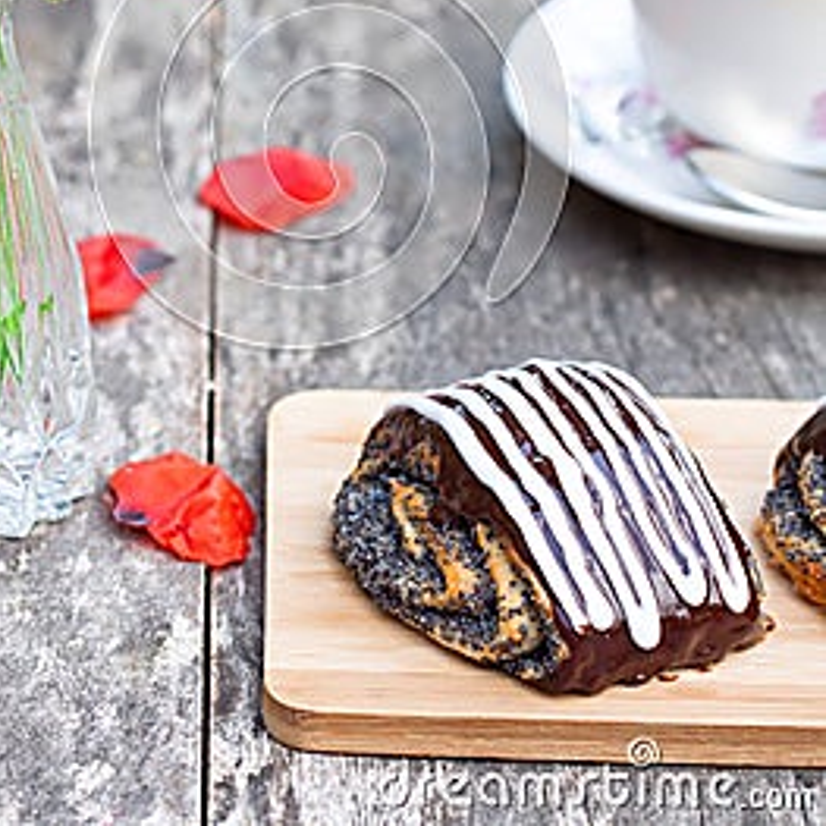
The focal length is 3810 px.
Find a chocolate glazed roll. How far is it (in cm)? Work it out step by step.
Pixel: (548, 532)
Opposite edges: (359, 463), (767, 623)
Span in the image = sqrt((767 - 359)^2 + (623 - 463)^2) = 438 px
Physical span ≈ 9.3 cm
Depth = focal length * physical span / span in the image = 3810 * 9.3 / 438 = 80.9 cm
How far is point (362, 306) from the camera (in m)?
0.972
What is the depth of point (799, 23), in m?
0.966
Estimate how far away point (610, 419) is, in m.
0.823
